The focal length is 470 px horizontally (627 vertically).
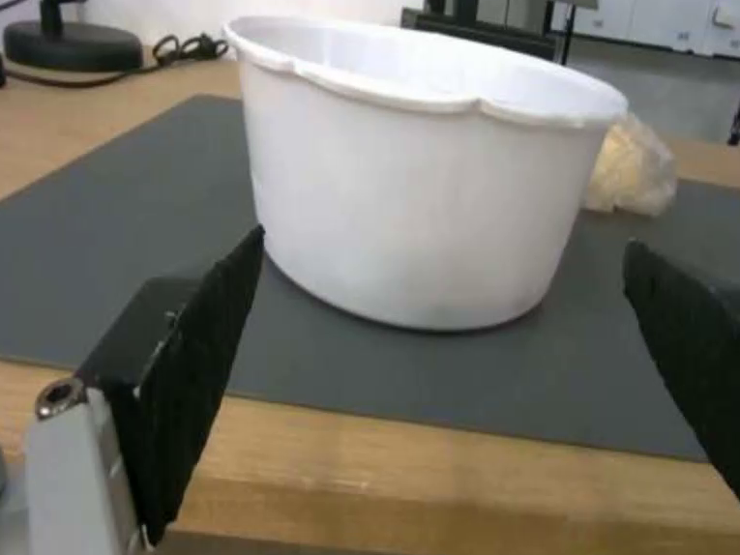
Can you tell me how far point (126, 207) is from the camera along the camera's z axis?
30.9 centimetres

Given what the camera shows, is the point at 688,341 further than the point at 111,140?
No

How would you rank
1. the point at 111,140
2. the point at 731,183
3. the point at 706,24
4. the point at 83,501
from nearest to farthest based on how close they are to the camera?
the point at 83,501 < the point at 111,140 < the point at 731,183 < the point at 706,24

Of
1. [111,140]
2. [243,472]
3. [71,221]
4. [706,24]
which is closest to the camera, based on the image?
[243,472]

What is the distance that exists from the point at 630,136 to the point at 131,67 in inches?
23.46

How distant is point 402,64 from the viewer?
370 mm

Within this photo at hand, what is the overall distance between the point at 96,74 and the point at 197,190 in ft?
1.144

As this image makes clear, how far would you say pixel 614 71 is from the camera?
109.00 inches

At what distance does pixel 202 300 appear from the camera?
9.7cm

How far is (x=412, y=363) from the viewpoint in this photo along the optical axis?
0.217 meters

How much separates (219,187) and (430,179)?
0.675 feet

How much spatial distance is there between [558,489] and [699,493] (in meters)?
0.059

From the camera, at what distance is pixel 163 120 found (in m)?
0.460

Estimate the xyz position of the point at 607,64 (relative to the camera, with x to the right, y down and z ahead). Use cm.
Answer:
(147.7, -99.4, 276.5)

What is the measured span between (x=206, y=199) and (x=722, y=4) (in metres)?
3.224

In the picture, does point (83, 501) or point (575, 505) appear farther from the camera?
point (575, 505)

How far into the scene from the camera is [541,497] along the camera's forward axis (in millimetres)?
167

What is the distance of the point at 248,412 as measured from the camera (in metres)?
0.186

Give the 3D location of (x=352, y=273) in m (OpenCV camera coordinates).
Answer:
(-0.008, -0.002, 0.224)

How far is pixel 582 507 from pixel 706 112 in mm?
3490

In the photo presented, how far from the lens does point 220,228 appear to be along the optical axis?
0.298 m

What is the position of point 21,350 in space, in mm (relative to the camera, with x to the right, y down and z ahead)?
(-141, 22, 202)
